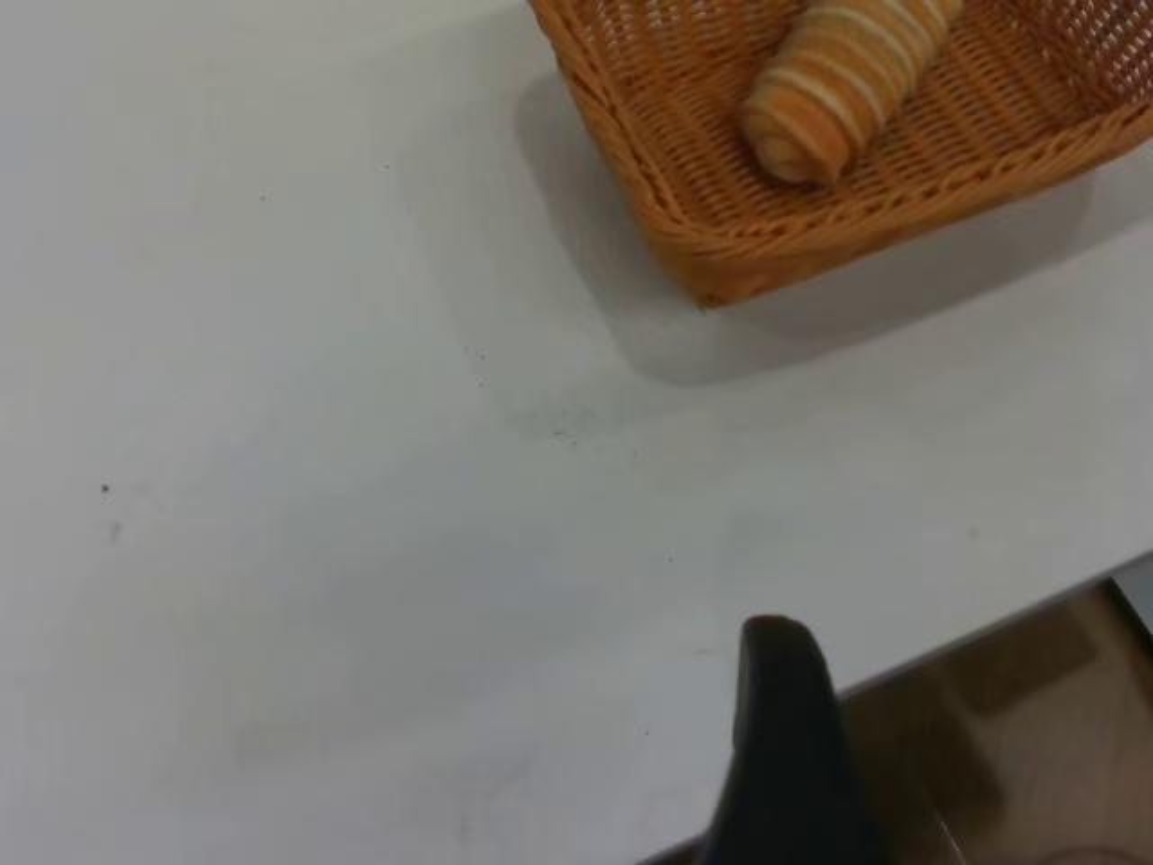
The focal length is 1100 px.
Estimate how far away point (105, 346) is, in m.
0.51
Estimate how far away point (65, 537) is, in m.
0.47
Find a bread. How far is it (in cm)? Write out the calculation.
Location: (851, 62)
Endpoints: (790, 35), (897, 108)
Apparent span = √((897 - 790)² + (108 - 35)²) = 130 px
Physical span ≈ 6.0 cm
Distance = focal length · physical span / apparent span = 1100 · 6.0 / 130 = 50.8 cm
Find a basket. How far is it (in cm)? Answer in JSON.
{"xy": [1034, 91], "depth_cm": 55.3}
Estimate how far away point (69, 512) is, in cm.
47.0
